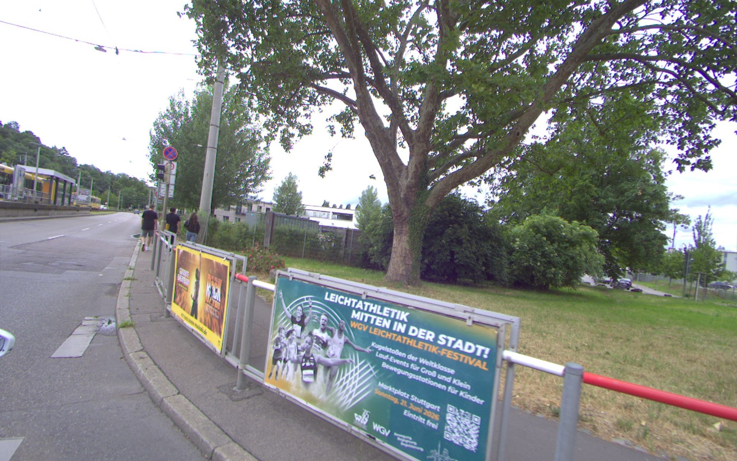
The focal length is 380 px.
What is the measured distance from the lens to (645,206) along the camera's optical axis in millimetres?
24669

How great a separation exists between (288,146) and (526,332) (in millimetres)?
14244

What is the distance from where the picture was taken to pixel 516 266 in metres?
19.5

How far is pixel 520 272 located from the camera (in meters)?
18.6

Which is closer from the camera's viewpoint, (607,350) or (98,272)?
(607,350)

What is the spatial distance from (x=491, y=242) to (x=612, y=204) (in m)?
16.9

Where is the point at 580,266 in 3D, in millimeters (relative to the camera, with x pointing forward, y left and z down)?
(18278, -10130, 1165)

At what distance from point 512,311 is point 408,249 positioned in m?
3.25

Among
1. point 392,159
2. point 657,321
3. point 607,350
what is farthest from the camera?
point 657,321

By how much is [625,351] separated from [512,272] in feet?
43.6

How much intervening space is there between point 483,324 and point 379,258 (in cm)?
1083

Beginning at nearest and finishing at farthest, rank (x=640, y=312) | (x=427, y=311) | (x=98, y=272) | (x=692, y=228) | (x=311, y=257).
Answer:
(x=427, y=311), (x=98, y=272), (x=640, y=312), (x=311, y=257), (x=692, y=228)

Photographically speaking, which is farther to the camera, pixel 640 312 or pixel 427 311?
pixel 640 312

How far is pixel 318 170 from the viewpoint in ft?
55.5

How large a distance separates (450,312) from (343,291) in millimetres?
2572

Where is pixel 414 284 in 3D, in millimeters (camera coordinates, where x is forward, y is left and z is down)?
(11002, -1284, 1227)

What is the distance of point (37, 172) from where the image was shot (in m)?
30.5

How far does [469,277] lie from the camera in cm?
1680

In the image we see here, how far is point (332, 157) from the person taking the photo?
1692 centimetres

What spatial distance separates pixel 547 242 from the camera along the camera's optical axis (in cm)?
1924

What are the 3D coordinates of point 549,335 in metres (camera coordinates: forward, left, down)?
(7.09, -3.35, 1.70)

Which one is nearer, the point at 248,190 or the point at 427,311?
the point at 427,311

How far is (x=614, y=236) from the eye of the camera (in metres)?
28.5
